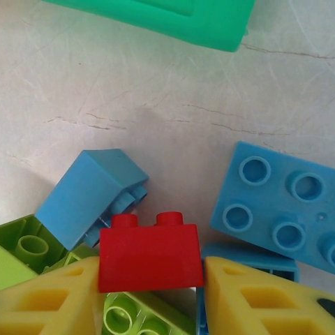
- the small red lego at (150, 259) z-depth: 80 mm
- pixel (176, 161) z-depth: 116 mm
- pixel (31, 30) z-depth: 126 mm
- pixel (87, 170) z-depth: 92 mm
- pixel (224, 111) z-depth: 111 mm
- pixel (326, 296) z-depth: 66 mm
